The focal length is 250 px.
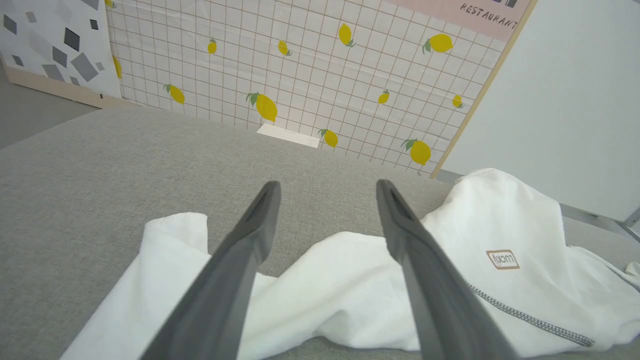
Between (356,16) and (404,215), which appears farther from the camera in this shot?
(356,16)

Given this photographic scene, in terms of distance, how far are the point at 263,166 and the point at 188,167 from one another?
0.087m

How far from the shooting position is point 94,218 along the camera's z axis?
8.09 inches

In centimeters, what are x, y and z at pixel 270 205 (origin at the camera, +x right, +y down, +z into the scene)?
(-2.0, 1.4, 10.1)

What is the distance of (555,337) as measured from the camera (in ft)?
0.661

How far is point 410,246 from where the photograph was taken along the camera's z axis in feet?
0.254

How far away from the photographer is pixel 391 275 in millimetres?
201

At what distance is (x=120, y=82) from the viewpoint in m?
0.906

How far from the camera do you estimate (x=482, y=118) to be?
99.1cm

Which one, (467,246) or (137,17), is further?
(137,17)

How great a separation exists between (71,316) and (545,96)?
1346mm

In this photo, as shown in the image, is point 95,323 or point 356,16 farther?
point 356,16

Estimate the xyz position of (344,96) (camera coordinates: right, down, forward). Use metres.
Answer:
(0.086, -0.251, 0.836)

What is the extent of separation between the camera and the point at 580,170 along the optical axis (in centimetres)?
105.4

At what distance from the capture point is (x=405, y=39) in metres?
0.726

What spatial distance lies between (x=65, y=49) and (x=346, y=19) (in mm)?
1033

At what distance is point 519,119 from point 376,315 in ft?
3.791

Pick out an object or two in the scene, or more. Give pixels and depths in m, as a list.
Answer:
- plain white panel (575, 90): 0.891 m
